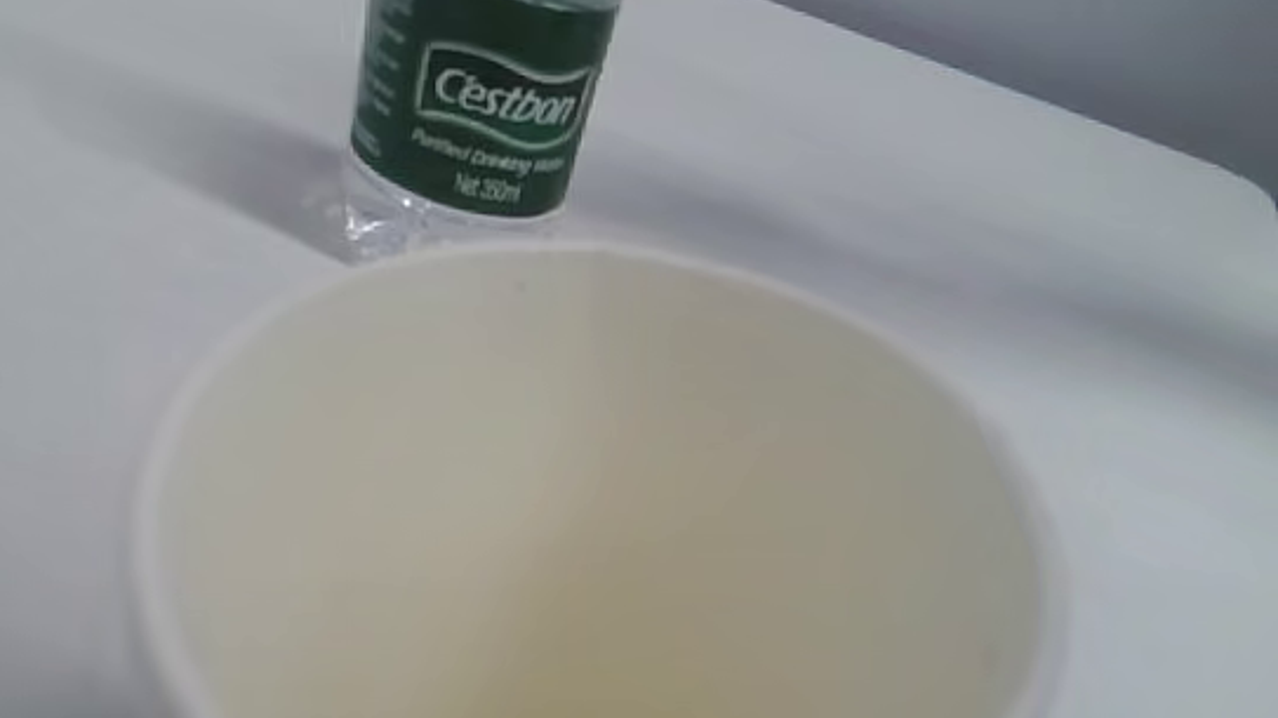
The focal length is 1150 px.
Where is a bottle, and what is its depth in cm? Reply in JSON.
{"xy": [481, 55], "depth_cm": 26.5}
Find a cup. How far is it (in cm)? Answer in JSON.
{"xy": [601, 608], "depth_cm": 12.8}
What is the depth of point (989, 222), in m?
0.446
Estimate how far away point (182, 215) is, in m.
0.302
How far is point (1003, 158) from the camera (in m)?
0.512
